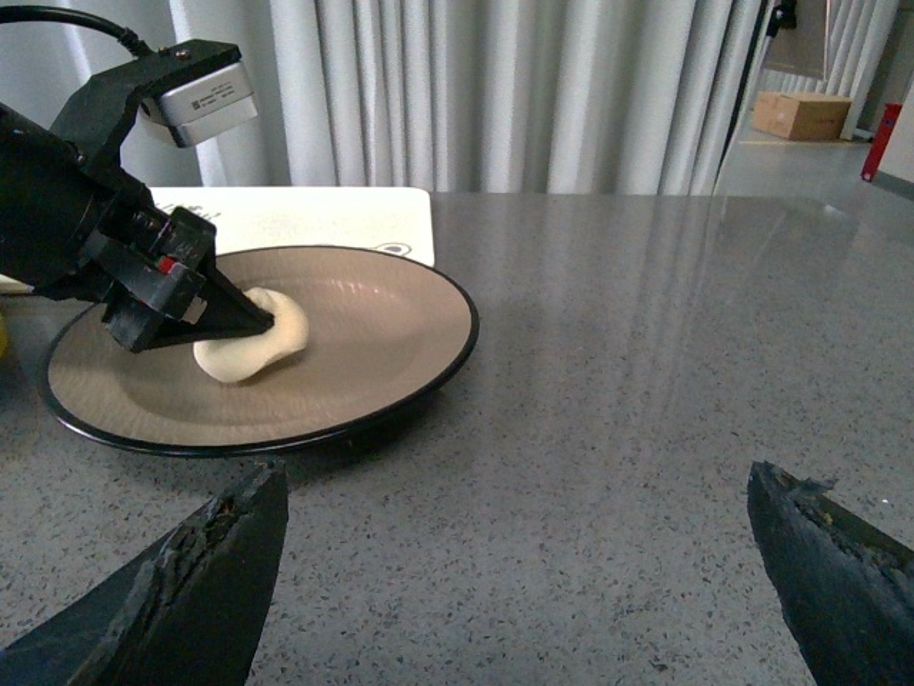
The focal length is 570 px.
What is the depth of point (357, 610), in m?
0.212
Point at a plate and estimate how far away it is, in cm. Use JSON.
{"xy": [379, 335], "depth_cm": 34.7}
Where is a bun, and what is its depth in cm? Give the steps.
Location: (270, 340)
Edge pixels: (216, 379), (293, 301)
Size in the image = sqrt((293 - 216)^2 + (379 - 301)^2) = 110 px
Physical size: about 6.1 cm
Depth = focal length * physical size / size in the image = 570 * 6.1 / 110 = 31.6 cm
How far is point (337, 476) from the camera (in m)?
0.273
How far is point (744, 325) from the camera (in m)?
0.422
